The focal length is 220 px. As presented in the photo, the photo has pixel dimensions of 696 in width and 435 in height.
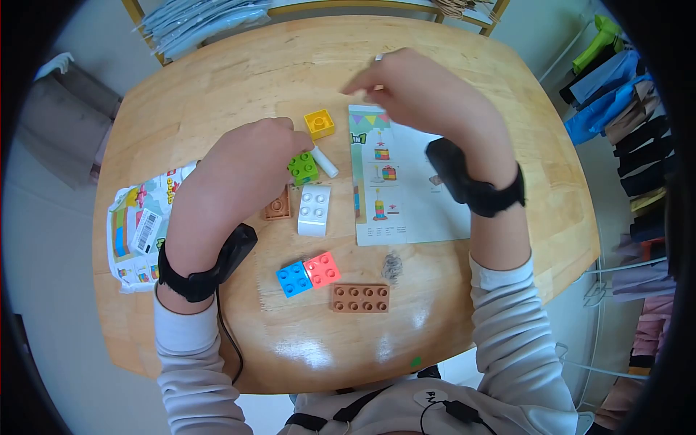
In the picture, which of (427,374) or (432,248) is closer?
(432,248)

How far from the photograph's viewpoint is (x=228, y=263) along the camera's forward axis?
18.2 cm

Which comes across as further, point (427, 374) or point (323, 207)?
point (427, 374)

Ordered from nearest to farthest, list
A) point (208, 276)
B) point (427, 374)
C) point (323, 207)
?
point (208, 276)
point (323, 207)
point (427, 374)

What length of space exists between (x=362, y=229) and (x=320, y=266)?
0.068 meters

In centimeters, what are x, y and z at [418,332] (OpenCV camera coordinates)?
(9.2, 13.1, 24.0)

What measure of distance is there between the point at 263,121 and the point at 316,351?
0.245 meters

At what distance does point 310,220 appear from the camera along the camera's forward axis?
24.4 cm

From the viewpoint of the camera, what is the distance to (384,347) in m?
0.233

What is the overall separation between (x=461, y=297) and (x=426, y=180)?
16.2 cm

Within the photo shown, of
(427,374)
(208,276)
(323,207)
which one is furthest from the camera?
(427,374)

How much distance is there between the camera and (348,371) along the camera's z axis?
228 mm

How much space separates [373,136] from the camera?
287 mm

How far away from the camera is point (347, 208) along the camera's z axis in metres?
0.269

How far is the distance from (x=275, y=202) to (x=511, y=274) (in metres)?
0.276

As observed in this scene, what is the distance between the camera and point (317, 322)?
0.785 ft

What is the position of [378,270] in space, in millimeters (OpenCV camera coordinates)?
(41, 53, 255)

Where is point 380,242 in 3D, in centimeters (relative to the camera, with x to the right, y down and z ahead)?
(4.4, 2.0, 26.0)

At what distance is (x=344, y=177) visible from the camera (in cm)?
27.5

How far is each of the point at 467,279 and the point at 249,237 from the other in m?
0.266

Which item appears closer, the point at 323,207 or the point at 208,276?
the point at 208,276

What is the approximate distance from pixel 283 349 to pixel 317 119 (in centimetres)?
29.2

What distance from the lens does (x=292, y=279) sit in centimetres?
22.9
